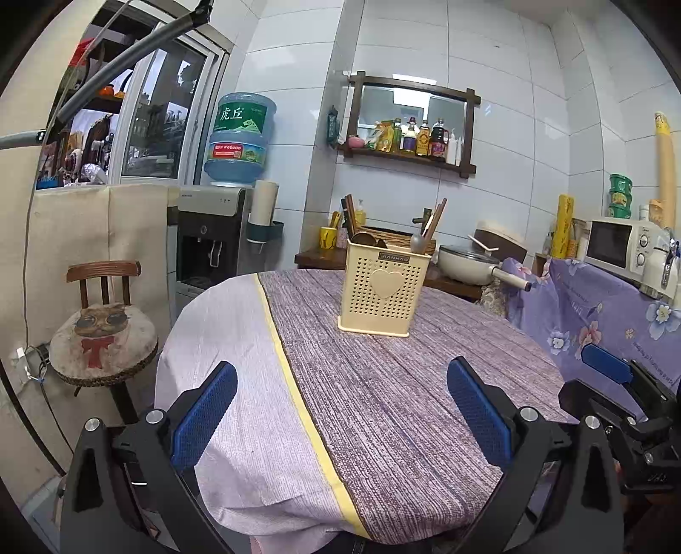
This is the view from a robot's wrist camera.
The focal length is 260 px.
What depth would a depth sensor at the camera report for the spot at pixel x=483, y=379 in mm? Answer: Around 343 mm.
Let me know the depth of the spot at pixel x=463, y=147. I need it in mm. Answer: Roughly 1170 mm from the viewpoint.
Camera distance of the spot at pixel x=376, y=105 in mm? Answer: It's roughly 1229 mm from the lens.
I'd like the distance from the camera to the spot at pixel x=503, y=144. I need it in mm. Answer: I'd estimate 1126 mm.
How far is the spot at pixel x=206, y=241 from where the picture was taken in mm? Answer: Looks like 917 mm.
